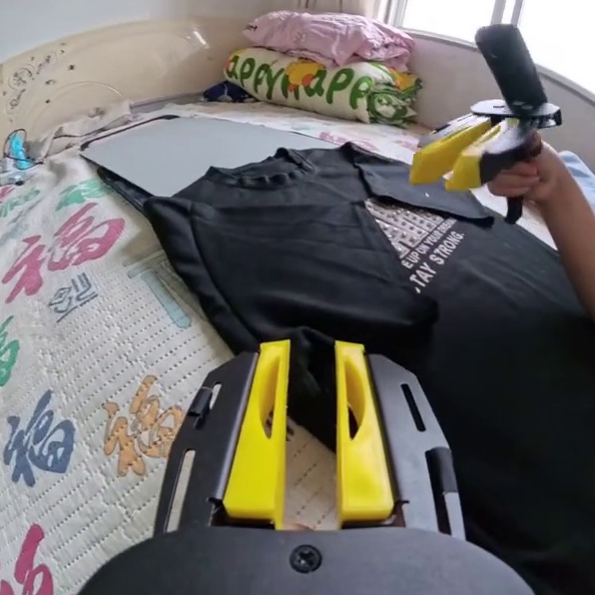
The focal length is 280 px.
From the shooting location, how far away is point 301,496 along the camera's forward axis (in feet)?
0.742

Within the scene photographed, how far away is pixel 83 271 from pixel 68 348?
0.628ft

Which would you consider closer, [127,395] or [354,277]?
[127,395]

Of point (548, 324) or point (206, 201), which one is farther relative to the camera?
point (206, 201)

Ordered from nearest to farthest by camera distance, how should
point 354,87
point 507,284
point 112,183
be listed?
point 507,284 → point 112,183 → point 354,87

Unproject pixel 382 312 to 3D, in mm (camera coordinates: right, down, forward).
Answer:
(108, 18, 345)

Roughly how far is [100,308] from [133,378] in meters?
0.160

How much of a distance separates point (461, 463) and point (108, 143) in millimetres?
1819

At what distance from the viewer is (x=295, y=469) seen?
0.246 meters

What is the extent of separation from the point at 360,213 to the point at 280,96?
6.483ft

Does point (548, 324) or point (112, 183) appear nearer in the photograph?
point (548, 324)

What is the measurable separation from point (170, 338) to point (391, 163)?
2.638 feet

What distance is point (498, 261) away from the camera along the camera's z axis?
0.500 m

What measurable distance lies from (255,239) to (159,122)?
5.315 ft

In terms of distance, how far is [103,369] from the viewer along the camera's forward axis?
304 millimetres

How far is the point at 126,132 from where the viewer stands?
134.4cm

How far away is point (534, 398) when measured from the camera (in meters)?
0.274

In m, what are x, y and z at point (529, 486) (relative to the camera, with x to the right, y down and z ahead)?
(0.260, 0.201, 0.196)

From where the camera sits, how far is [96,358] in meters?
0.315

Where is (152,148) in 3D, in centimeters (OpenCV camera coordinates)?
(-57.6, -60.9, 96.5)

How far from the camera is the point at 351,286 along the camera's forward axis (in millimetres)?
388

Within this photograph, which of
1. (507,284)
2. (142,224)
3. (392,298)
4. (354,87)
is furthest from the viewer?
(354,87)

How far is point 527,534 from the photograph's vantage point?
0.158 meters
